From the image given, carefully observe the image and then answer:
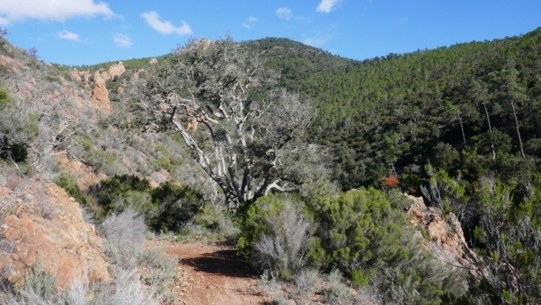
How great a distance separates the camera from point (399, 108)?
5453 centimetres

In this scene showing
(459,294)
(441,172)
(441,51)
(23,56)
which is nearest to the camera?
(441,172)

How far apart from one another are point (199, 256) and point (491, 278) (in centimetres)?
601

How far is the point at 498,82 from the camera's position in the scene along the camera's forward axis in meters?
39.7

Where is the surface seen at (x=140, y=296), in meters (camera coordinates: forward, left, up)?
(2.85, 1.14, -1.26)

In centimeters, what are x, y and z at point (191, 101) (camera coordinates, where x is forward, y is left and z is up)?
(1096, 268, 172)

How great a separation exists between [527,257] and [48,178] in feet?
23.8

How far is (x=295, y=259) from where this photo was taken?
602 cm

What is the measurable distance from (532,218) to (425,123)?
48.4 m

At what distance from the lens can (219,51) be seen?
11594 millimetres

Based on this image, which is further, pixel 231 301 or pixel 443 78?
pixel 443 78

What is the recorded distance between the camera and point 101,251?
208 inches

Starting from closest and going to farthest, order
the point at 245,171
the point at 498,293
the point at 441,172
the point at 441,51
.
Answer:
the point at 498,293 → the point at 441,172 → the point at 245,171 → the point at 441,51

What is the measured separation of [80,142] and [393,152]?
37.0m

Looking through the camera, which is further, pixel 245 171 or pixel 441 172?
pixel 245 171

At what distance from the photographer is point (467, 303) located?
3672mm

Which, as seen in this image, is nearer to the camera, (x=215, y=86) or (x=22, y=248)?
(x=22, y=248)

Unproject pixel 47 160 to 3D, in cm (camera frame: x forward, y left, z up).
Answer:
(820, 562, -21)

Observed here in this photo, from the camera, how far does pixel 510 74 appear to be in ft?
115

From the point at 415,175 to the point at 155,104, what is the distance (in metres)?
27.1

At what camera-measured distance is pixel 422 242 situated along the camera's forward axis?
24.8ft

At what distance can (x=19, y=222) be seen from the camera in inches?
157

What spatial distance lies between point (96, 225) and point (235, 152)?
4.79m
